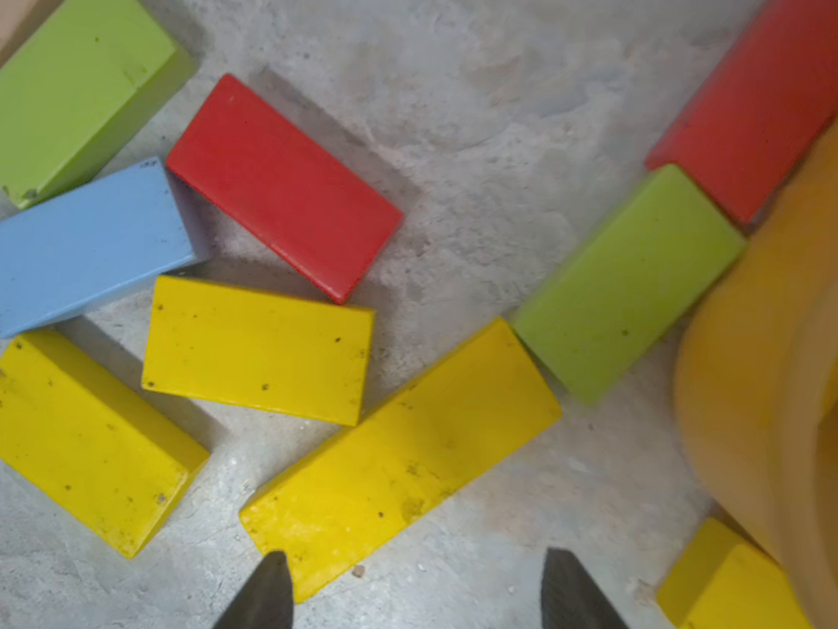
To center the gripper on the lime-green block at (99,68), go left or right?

Easy: left.

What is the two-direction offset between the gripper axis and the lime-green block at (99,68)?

The gripper should go 9 cm to the left and 7 cm up.

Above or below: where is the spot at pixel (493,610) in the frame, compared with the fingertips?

The spot at pixel (493,610) appears below the fingertips in the frame.

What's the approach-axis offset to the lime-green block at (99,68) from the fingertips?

About 9 cm, forward only.

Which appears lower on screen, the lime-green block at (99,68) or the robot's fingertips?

In the camera image, the robot's fingertips appear lower than the lime-green block at (99,68).

